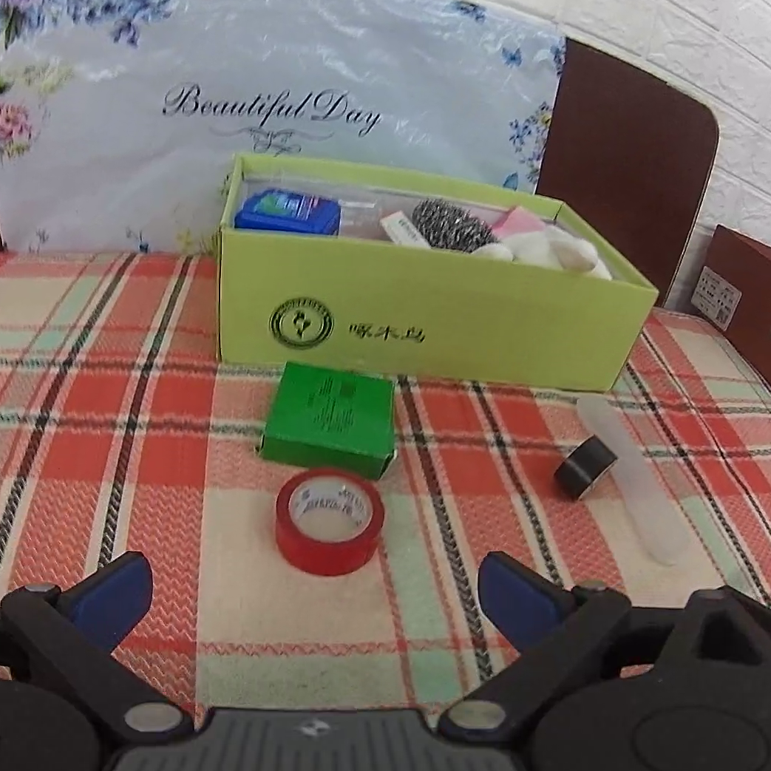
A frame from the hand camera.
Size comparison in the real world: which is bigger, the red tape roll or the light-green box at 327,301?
the light-green box
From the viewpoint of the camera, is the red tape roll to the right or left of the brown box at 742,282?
left
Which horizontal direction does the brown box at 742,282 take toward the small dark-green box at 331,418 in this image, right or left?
left
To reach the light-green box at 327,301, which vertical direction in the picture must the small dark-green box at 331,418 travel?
up
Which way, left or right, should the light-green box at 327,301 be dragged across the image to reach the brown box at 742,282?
right
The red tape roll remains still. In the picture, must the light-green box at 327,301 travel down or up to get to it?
down
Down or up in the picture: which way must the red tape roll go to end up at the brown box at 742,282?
up
